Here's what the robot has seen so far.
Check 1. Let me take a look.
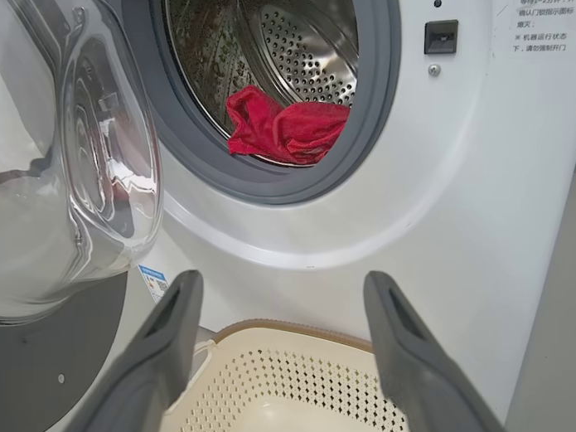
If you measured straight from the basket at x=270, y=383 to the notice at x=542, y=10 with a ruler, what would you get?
Roughly 20.9 in in a straight line.
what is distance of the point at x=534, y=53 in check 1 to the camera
That's 10.1 in.
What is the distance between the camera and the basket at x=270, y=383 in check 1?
I'd say 23.2 in.
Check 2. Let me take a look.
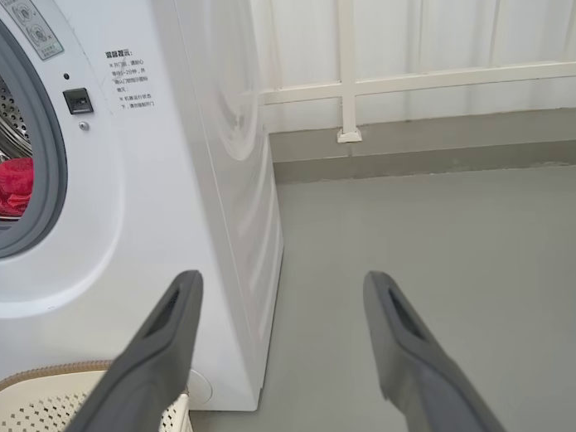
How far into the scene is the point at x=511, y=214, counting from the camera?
It's 36.8 in away.
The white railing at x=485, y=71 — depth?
It's about 43.7 in away.
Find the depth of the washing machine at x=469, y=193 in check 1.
The depth is 12.9 in.
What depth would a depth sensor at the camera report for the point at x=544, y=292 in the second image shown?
Approximately 28.7 in.
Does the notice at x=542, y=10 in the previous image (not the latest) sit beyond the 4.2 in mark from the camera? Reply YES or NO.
YES
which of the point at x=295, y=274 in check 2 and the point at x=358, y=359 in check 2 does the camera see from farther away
It's the point at x=295, y=274 in check 2.
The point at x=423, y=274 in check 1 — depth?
About 15.6 in.
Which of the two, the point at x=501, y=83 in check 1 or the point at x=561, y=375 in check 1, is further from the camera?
My answer is the point at x=561, y=375 in check 1.
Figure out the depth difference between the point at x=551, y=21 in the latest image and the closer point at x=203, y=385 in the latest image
by 21.8 in
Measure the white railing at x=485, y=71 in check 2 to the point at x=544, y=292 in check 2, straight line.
Just about 25.6 in.
